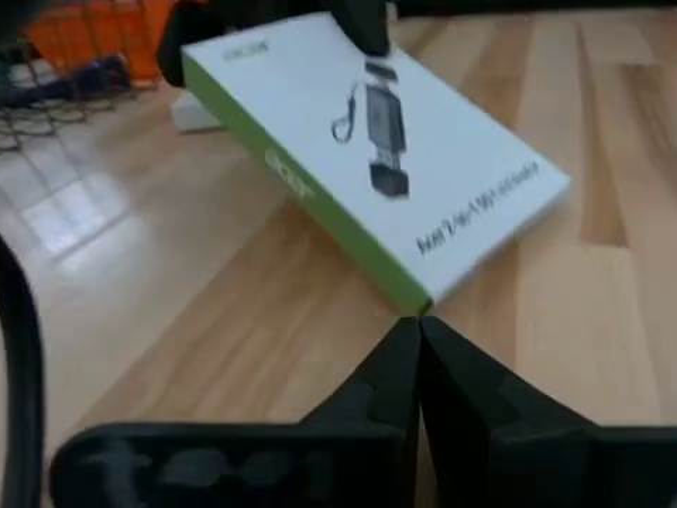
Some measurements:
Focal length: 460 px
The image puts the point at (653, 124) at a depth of 23.3 centimetres.
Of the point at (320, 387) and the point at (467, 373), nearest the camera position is the point at (467, 373).
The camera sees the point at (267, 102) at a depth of 15.5 centimetres.
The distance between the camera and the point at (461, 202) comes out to 14.5 centimetres.
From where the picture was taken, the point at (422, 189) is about 14.5 centimetres away.
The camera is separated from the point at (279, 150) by 14.7 centimetres.
